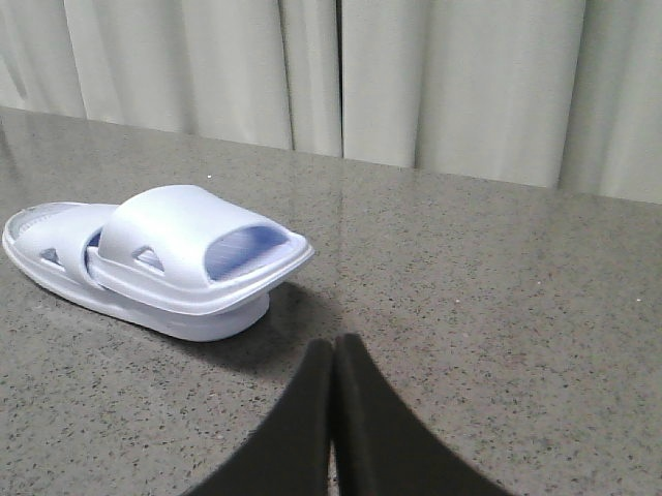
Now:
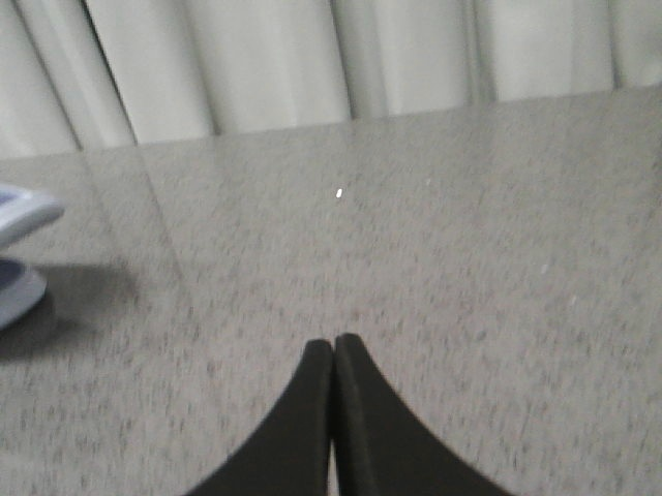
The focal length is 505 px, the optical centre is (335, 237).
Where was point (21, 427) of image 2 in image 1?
hidden
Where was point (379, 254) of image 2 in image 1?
[578, 376]
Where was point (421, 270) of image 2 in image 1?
[624, 413]
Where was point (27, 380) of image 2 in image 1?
[255, 395]
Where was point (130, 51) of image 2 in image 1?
[366, 78]
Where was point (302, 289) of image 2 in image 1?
[496, 390]
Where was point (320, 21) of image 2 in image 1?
[559, 89]
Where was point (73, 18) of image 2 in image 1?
[326, 39]
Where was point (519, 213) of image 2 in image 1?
out of view
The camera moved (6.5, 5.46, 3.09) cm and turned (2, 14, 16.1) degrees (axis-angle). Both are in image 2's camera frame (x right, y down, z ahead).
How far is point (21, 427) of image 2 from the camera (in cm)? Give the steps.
Same point in image 1: hidden, so can't triangulate
Depth ~ 23.1 cm
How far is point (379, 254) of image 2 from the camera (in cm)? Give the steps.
Same point in image 1: (578, 376)
Lens distortion: small
Corrected for the turn = (578, 376) rotated by (-2, -14, -16.1) degrees = (470, 331)
Disparity in x = 470 - 379 = 91 px
Pixels from centre = 470 - 335 = 135 px
Depth = (focal length * move right - pixels from centre * move ahead) / disparity = (505 * 6.5 - 135 * 3.09) / 91 = (3282.5 - 417.15) / 91 = 2865.35 / 91 = 31.5 cm
